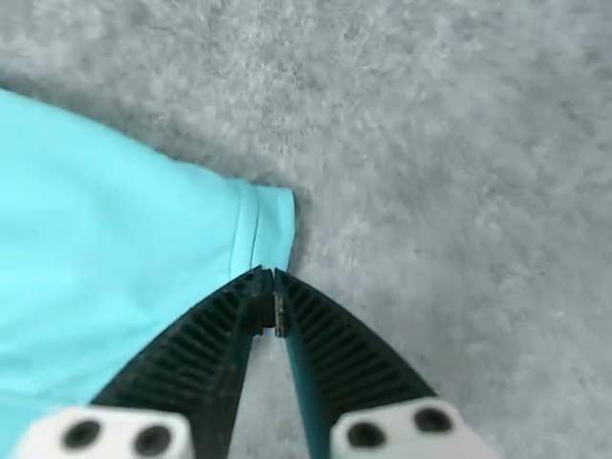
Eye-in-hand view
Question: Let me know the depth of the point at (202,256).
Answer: 16.7 centimeters

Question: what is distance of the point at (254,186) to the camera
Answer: 16.3 centimeters

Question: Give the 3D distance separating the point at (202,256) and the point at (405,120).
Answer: 9.3 centimeters

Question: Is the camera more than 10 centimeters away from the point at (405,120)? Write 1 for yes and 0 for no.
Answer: 1

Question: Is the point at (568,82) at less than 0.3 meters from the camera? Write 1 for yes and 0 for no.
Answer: 1

